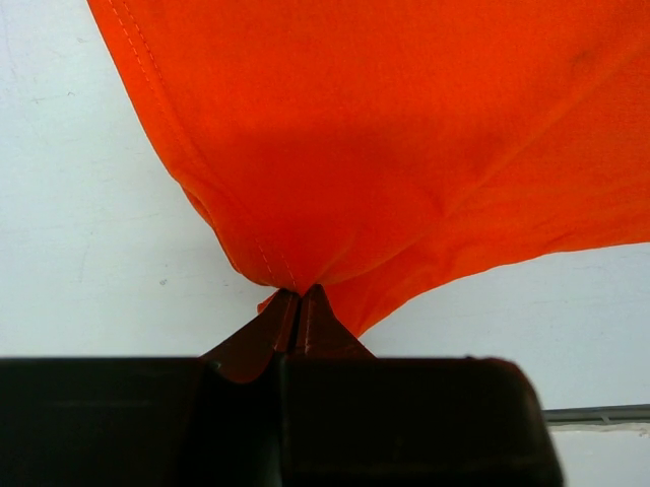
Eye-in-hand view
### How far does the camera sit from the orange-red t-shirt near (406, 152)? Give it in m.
0.191 m

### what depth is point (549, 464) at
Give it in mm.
30 mm

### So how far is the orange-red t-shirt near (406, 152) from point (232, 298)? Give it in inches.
5.2 in

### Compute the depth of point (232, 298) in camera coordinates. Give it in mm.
242 mm

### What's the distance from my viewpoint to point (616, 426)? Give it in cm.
27.4 cm

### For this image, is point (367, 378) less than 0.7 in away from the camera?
No

